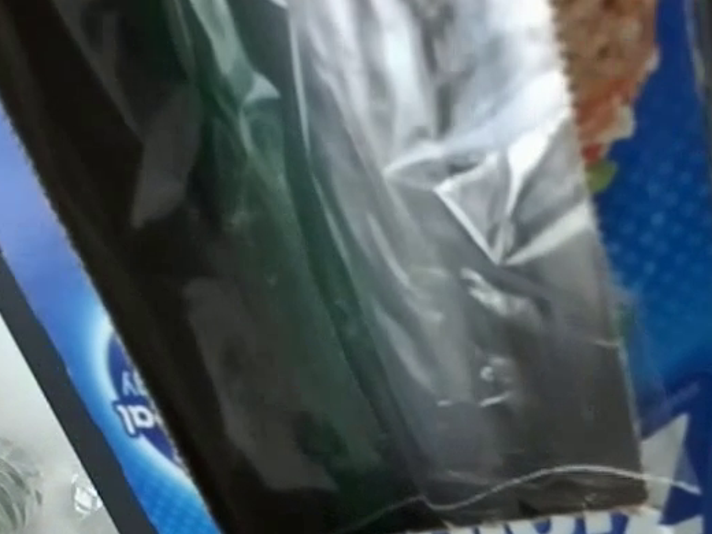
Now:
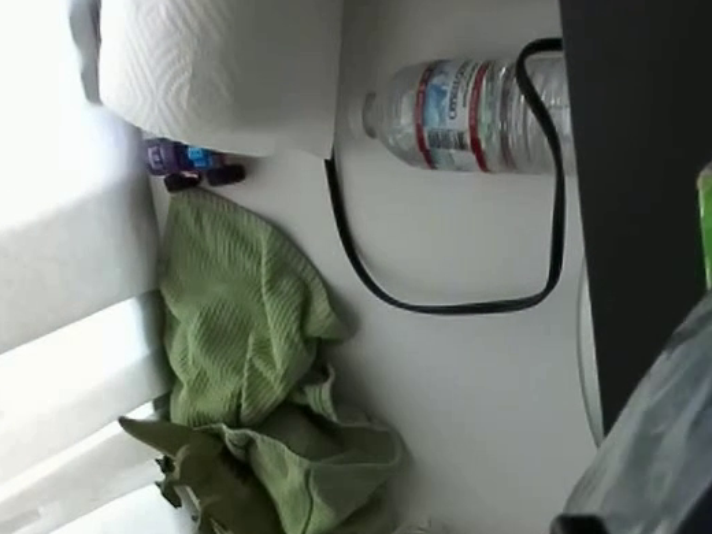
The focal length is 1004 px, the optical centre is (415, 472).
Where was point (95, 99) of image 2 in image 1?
out of view
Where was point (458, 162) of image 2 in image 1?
out of view
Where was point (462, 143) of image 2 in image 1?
out of view
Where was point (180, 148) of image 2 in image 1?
out of view
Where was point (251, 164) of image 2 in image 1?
out of view
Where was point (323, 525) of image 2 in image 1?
out of view
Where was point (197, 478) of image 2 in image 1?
out of view
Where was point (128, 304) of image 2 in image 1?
out of view
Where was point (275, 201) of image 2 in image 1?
out of view
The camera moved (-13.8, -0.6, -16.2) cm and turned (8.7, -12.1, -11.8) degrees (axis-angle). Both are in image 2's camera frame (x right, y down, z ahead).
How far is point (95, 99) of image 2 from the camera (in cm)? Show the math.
Same point in image 1: out of view, so can't triangulate
Depth by eye ≈ 73.1 cm
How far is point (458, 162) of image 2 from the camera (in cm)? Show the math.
Same point in image 1: out of view, so can't triangulate
Depth by eye ≈ 60.4 cm
